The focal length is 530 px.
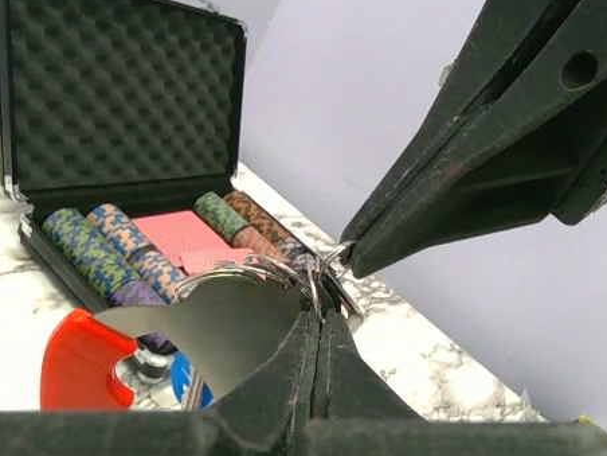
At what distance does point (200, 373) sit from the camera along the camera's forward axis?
162mm

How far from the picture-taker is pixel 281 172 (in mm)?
910

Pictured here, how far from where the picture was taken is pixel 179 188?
2.157ft

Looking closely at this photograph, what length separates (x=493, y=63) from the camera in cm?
13.9

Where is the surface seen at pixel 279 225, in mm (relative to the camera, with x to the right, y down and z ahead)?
(-29, -3, 680)

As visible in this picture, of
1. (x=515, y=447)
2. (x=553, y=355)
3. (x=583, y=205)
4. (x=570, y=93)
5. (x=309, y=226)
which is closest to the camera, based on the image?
(x=515, y=447)

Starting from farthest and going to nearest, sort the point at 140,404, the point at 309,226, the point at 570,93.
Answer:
the point at 309,226 > the point at 140,404 > the point at 570,93

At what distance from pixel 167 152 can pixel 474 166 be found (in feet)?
1.81

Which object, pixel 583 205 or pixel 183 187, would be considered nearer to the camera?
pixel 583 205

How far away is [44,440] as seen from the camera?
0.110ft

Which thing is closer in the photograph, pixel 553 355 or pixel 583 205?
pixel 583 205

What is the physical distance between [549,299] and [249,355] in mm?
646

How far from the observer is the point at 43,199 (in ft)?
1.70

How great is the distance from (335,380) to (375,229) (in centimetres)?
6.5

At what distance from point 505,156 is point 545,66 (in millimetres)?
33

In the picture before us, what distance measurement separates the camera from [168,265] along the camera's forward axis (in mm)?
510

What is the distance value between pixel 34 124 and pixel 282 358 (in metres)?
0.48

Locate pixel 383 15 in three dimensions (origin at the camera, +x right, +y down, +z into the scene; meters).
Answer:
(0.116, -0.304, 0.766)

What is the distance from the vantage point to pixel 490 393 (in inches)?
26.06

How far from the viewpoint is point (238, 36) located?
0.68 meters

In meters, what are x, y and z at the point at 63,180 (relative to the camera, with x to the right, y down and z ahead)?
(-0.238, -0.046, 0.547)

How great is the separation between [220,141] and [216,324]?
0.59 meters

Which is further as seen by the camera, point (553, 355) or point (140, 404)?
point (553, 355)
